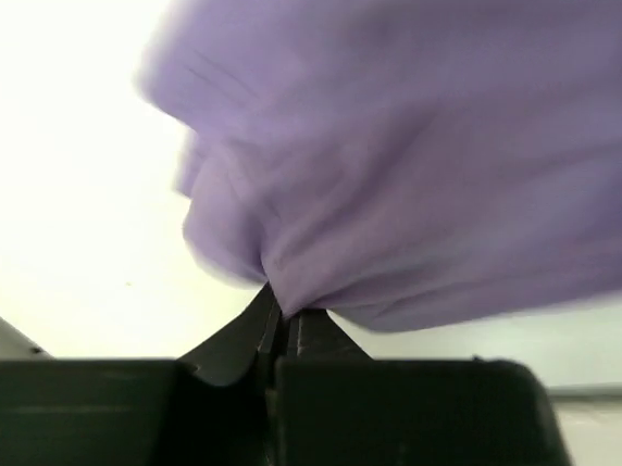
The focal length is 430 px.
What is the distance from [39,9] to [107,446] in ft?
0.565

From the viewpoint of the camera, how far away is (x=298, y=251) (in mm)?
151

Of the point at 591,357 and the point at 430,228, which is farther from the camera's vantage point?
the point at 591,357

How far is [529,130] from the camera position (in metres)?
0.137

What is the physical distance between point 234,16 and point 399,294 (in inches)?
4.51

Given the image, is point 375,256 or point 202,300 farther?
point 202,300

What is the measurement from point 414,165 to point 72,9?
0.426 feet

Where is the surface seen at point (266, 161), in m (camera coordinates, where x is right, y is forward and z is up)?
(-0.016, 0.157, 0.026)

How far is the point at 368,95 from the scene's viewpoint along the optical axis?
0.140 m

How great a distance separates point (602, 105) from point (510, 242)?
5.1cm

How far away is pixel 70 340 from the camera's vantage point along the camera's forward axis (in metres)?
0.326

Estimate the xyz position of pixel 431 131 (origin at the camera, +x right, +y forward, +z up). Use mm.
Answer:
(40, 143, 34)

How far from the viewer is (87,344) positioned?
324 mm

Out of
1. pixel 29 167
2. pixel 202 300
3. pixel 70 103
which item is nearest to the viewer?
pixel 70 103

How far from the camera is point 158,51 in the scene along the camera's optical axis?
0.150 metres

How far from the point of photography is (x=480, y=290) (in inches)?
6.79

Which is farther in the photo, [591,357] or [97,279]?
[97,279]

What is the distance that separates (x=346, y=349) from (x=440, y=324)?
0.133m

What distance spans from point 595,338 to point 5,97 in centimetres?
28.2

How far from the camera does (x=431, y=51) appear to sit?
129 mm

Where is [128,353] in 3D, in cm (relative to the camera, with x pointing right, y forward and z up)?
(-13.8, 31.8, -9.1)

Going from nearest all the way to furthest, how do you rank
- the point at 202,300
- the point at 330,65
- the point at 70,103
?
the point at 330,65 < the point at 70,103 < the point at 202,300

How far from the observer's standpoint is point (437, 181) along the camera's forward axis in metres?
0.149
